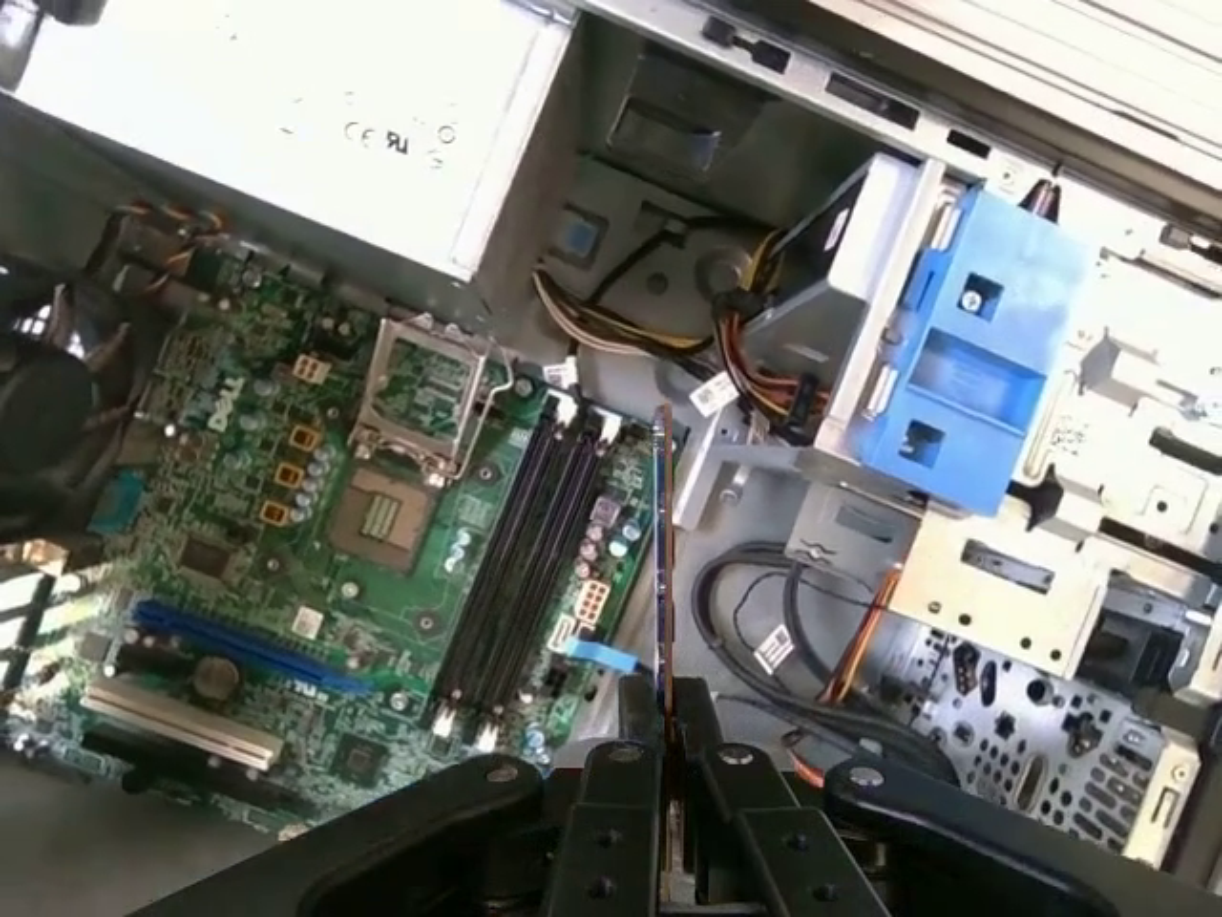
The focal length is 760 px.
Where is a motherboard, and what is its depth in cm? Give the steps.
Location: (363, 530)
Opposite edges: (259, 826), (409, 312)
Apparent size = sqrt((409 - 259)**2 + (826 - 312)**2) = 535 px
Actual size ~ 24.9 cm
Distance from the camera = focal length * actual size / apparent size = 760 * 24.9 / 535 = 35.4 cm
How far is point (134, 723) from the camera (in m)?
0.344
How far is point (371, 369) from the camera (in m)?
0.330
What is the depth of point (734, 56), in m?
0.201
